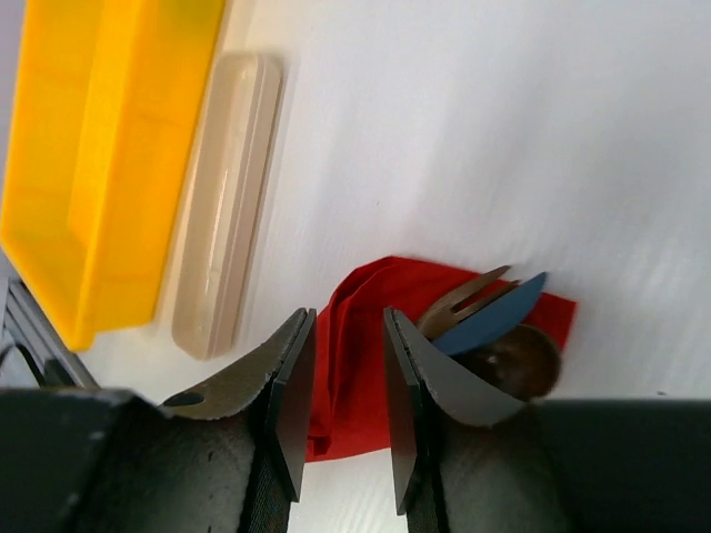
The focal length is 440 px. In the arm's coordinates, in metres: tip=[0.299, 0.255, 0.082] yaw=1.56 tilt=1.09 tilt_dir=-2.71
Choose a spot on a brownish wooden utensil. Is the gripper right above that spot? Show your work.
Brownish wooden utensil: pixel (450, 310)
Going straight down, the gripper lands at: (429, 313)
Gap right in the picture ≈ 0.010 m
Gap up in the picture ≈ 0.002 m
Picture right, in the arm's axes = (cos(yaw), sin(yaw)) = (cos(1.56), sin(1.56)) = (0.011, 1.000)
Picture up, in the arm's axes = (-sin(yaw), cos(yaw)) = (-1.000, 0.011)
Move = gap right × picture right + gap up × picture up = 0.010 × (0.011, 1.000) + 0.002 × (-1.000, 0.011) = (-0.002, 0.010) m
New position = tip + move = (0.299, 0.255) + (-0.002, 0.010) = (0.297, 0.265) m
Length of the move = √((-0.002)² + 0.010²) = 0.010 m
Lined up (within 0.02 m)? 0.010 < 0.02, so yes
